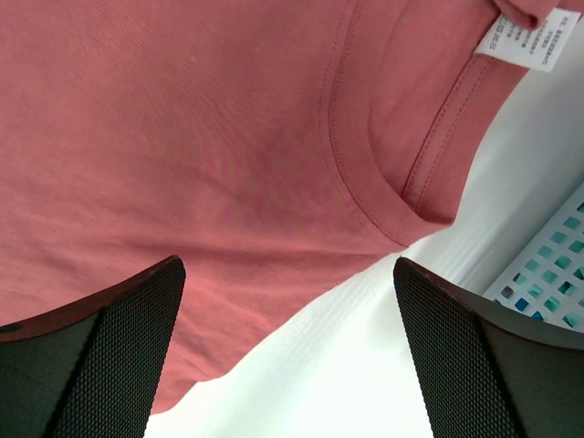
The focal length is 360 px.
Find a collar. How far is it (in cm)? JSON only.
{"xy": [366, 182], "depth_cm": 17.8}
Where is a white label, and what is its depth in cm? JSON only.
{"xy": [529, 36], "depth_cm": 16.1}
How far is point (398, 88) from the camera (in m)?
0.166
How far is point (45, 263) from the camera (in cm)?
16.4
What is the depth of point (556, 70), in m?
0.181
